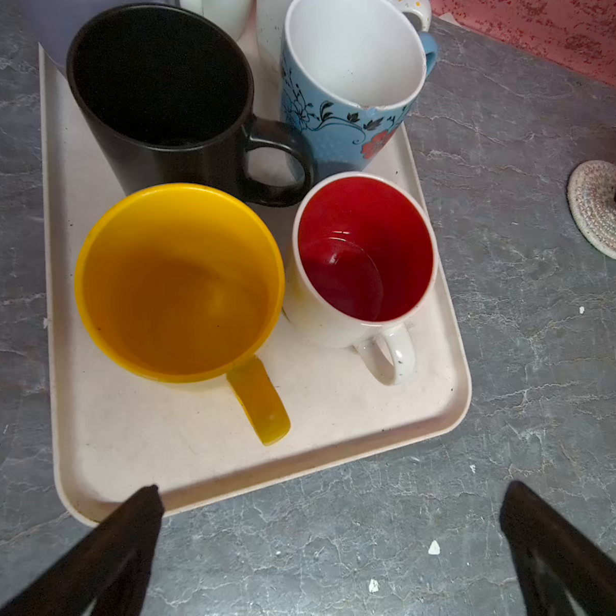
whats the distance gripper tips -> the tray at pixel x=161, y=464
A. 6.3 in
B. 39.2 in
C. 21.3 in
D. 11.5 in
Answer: A. 6.3 in
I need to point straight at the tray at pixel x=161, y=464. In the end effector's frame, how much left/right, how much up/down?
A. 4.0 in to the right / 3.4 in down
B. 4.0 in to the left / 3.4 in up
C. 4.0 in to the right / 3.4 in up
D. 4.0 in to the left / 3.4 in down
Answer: D. 4.0 in to the left / 3.4 in down
